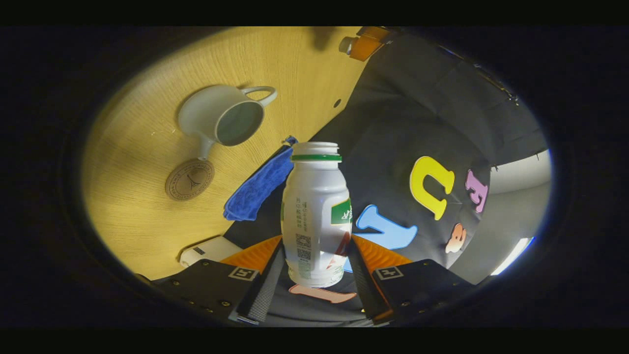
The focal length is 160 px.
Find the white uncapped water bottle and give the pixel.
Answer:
(314,216)

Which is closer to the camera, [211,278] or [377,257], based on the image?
[211,278]

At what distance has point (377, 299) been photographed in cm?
5.7

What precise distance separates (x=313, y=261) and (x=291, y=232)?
0.032m

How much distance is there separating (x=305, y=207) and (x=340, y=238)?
0.129 ft

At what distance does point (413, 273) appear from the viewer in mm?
65

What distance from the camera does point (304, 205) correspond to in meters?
0.107

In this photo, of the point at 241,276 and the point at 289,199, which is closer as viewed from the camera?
the point at 241,276

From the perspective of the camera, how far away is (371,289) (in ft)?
0.218

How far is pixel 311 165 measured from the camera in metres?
0.109

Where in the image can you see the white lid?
(346, 45)

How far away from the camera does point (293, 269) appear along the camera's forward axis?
0.129 m

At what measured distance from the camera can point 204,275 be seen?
0.061 meters

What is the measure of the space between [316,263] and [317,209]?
52 mm

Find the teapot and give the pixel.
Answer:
[231, 118]

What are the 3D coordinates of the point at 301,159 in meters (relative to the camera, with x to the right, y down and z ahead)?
(-0.007, -0.026, 0.109)

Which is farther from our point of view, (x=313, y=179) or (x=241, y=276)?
(x=313, y=179)

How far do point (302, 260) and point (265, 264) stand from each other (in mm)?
35

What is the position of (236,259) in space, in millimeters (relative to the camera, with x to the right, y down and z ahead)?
(-52, 53, 94)

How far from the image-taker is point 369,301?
0.066m

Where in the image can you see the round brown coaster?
(189, 179)
